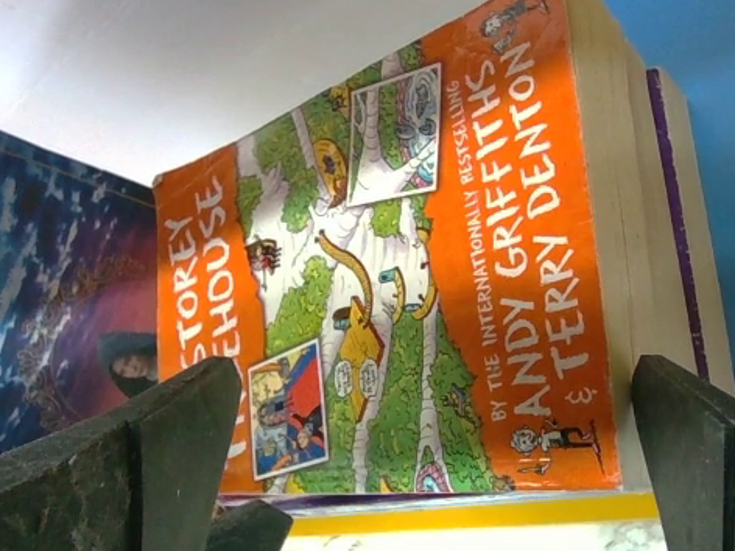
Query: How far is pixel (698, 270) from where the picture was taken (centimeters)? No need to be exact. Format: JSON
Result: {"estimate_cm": 18}
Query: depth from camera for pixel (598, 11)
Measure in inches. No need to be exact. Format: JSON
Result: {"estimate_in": 7}
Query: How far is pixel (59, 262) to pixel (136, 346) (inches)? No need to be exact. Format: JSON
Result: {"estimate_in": 2}
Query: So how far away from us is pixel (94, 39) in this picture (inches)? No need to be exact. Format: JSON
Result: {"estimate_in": 19}
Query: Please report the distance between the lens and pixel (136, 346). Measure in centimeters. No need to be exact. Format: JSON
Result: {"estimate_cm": 32}
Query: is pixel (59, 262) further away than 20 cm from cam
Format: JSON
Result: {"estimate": true}
